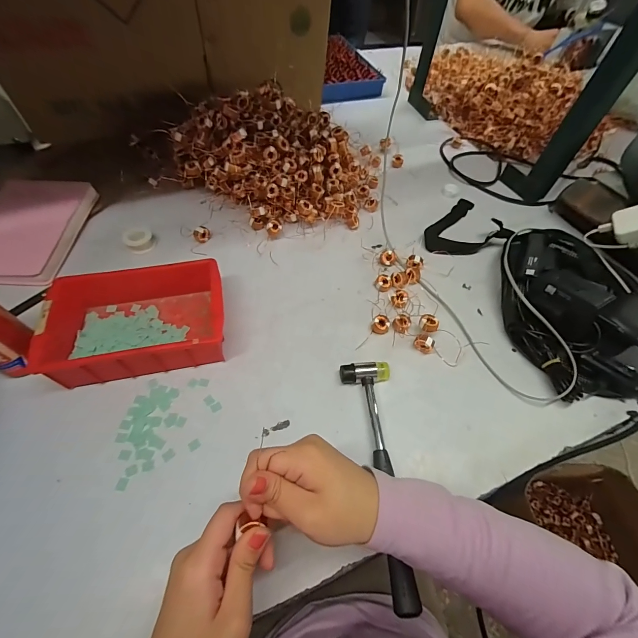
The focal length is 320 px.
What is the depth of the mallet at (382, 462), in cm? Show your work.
Edge pixels: (364, 361), (399, 617)
Physical size ≈ 27.8 cm
Size in pixels = √((399 - 364)² + (617 - 361)²) = 258 px
Depth = focal length × physical size / size in pixels = 320 × 27.8 / 258 = 34.5 cm
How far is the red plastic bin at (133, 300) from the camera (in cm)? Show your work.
Edge pixels: (31, 339), (224, 314)
Physical size ≈ 25.2 cm
Size in pixels = √((224 - 31)² + (339 - 314)²) = 195 px
Depth = focal length × physical size / size in pixels = 320 × 25.2 / 195 = 41.4 cm
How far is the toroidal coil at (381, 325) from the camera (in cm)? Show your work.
Edge pixels: (380, 314), (380, 335)
Physical size ≈ 2.9 cm
Size in pixels = 335 - 314 = 21 px
Depth = focal length × physical size / size in pixels = 320 × 2.9 / 21 = 44.2 cm
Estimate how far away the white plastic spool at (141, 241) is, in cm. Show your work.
Edge pixels: (122, 240), (155, 240)
Physical size ≈ 5.3 cm
Size in pixels = 155 - 122 = 33 px
Depth = focal length × physical size / size in pixels = 320 × 5.3 / 33 = 51.4 cm
